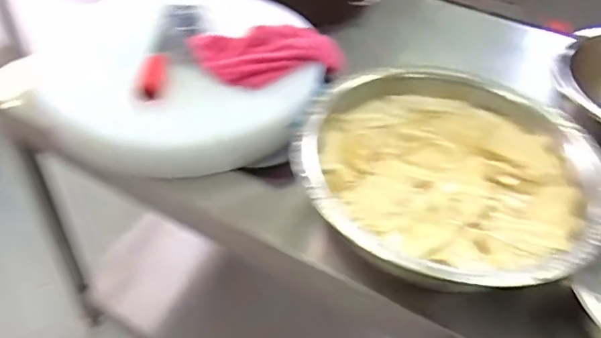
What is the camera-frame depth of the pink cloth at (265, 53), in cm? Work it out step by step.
Edges: (200, 65), (337, 44)
Real size across the line of sight ≈ 23.1 cm
Size in the image = √((337 − 200)² + (65 − 44)²) = 139 px
Focal length ≈ 530 px
Depth = focal length × real size ÷ size in the image = 530 × 23.1 ÷ 139 = 88.1 cm
